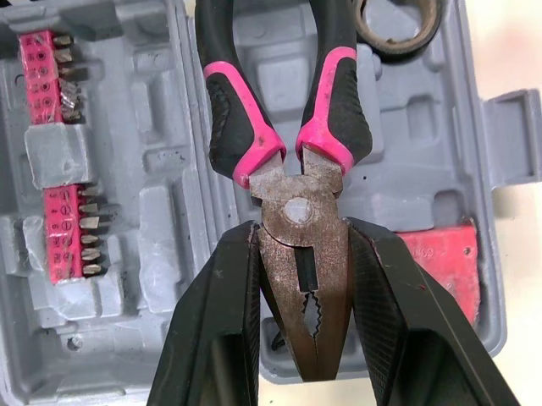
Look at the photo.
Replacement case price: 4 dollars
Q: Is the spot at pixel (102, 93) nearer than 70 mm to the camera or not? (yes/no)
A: no
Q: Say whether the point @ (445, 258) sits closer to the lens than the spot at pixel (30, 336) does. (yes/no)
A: yes
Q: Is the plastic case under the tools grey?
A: Yes, the plastic case is grey.
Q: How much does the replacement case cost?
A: 4 dollars
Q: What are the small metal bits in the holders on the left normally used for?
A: They are normally fitted into a screwdriver to turn screws.
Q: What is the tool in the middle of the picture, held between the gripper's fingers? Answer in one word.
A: Pliers
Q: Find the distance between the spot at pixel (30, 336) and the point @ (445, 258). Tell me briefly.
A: About 210 mm, straight-line.
